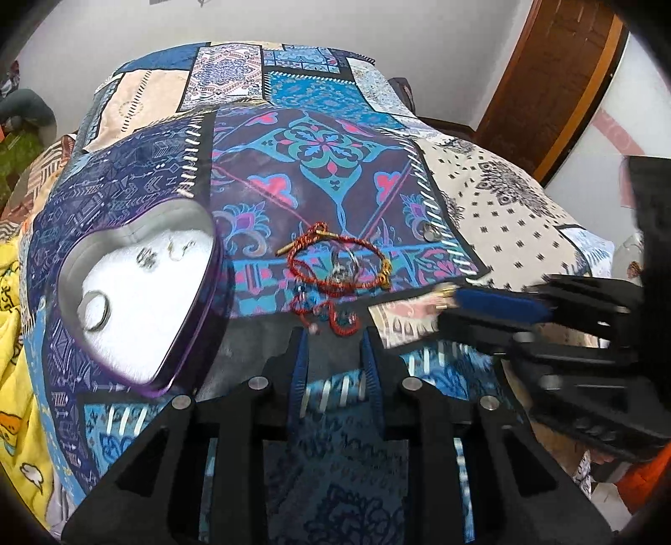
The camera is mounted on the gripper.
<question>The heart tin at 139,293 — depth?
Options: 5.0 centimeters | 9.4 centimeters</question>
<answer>9.4 centimeters</answer>
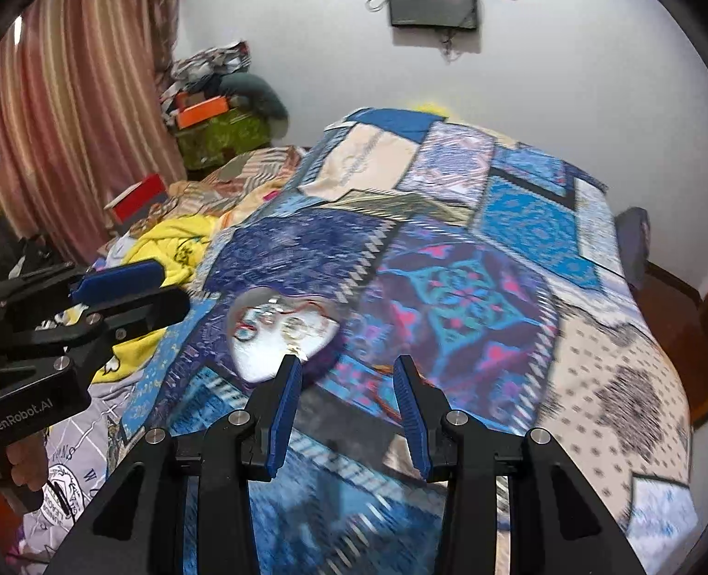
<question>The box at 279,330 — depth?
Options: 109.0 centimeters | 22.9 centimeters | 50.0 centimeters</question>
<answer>22.9 centimeters</answer>
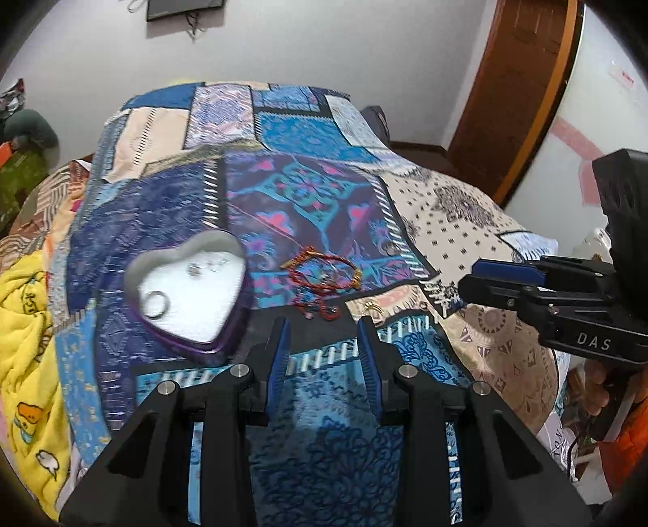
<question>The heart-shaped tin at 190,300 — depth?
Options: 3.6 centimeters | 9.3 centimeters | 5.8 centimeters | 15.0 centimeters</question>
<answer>15.0 centimeters</answer>
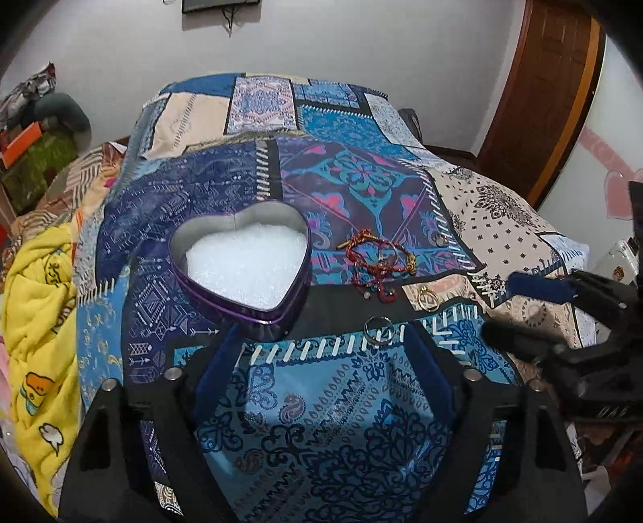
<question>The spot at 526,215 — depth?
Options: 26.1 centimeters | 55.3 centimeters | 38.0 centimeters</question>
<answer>26.1 centimeters</answer>
